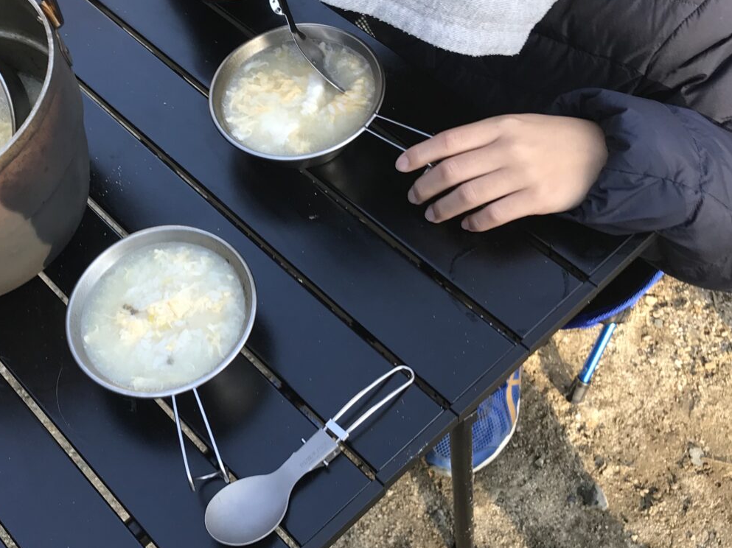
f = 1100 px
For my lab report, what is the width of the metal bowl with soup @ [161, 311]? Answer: 0.127 meters
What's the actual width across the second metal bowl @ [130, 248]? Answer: 0.125 meters
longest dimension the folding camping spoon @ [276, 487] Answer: 0.153 meters
